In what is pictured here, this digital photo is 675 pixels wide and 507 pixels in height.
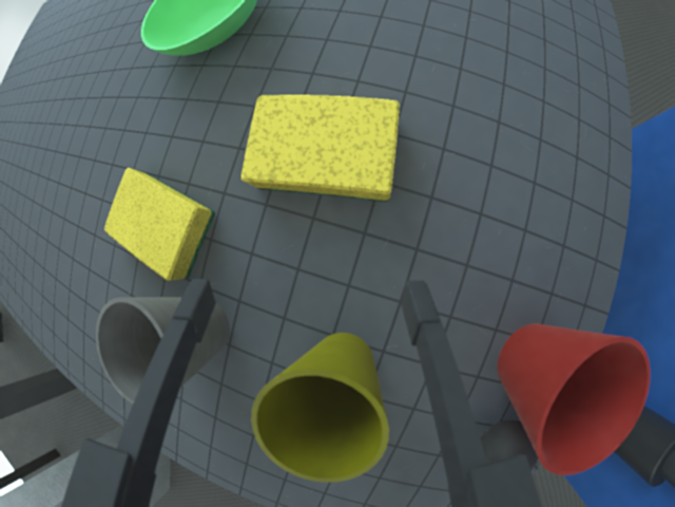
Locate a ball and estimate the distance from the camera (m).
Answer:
(507,443), 0.171 m

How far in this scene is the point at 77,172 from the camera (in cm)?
28.0

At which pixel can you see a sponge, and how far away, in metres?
(323, 146), 0.202 metres

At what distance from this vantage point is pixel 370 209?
230 millimetres

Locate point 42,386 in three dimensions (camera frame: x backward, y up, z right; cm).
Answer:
(-100.4, -74.2, -165.2)

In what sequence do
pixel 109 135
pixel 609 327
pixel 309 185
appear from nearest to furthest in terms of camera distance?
pixel 309 185
pixel 109 135
pixel 609 327

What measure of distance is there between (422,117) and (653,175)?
0.584 m

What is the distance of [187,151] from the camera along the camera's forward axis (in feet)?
0.831

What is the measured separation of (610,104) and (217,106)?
0.398 metres

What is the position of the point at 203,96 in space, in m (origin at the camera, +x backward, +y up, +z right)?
(-0.252, 0.155, -0.133)

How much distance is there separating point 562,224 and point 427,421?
0.203 m

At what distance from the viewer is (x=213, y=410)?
250 mm

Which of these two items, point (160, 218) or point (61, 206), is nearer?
point (160, 218)

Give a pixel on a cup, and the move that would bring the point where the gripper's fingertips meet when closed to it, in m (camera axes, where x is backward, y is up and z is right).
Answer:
[324,413], offset (-0.055, -0.092, 0.005)

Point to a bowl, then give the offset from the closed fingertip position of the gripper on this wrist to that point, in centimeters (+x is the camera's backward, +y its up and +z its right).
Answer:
(192, 21), offset (-11.9, 28.7, -15.5)

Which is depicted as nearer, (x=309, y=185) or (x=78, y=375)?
(x=309, y=185)

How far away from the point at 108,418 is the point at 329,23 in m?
2.082

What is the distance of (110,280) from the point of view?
0.268m

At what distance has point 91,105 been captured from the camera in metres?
0.280

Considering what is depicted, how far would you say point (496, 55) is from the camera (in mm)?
213

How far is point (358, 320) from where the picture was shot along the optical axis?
0.757 ft
